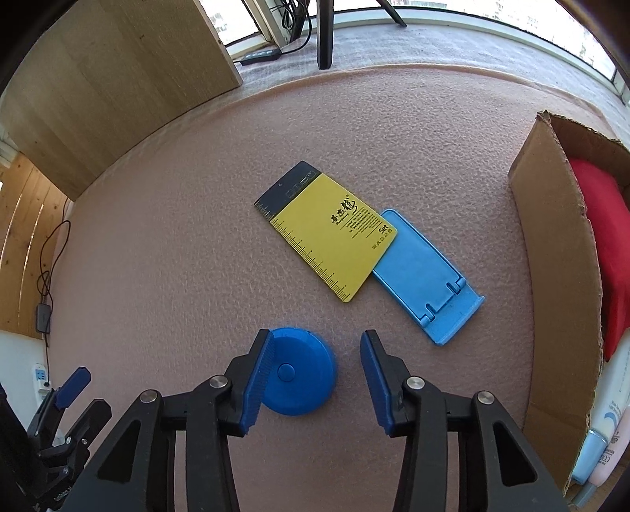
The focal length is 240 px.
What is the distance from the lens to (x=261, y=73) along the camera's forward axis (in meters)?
0.231

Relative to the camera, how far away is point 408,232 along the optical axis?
129 mm

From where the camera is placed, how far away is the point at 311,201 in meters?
0.153

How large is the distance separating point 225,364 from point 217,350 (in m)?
0.011

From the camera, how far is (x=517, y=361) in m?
0.098

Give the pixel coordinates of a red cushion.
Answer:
(602, 244)

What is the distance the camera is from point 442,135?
143 millimetres

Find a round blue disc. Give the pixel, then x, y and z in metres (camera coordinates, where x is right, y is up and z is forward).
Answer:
(297, 372), at (-0.010, -0.052, 0.119)

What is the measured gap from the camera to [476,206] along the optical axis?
126 millimetres

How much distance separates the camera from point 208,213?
7.13 inches

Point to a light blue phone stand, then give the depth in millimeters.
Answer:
[427,282], 121 millimeters

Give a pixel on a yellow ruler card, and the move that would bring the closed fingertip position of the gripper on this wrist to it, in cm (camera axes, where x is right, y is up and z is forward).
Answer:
(328, 232), offset (0.6, 6.1, 1.4)

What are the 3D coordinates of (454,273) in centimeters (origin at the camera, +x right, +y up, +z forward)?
(7.5, 0.0, 11.7)

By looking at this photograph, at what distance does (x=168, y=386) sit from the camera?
15.4 centimetres

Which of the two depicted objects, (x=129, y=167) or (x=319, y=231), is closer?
(x=319, y=231)

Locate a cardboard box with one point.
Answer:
(551, 252)

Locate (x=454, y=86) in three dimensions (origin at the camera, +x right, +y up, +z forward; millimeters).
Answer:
(131, 179, 151)

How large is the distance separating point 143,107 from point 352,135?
327mm

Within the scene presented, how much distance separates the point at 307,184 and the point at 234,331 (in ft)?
0.359

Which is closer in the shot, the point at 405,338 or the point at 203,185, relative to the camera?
the point at 405,338

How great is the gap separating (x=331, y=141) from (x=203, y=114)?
0.655 ft

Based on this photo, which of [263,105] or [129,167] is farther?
[129,167]
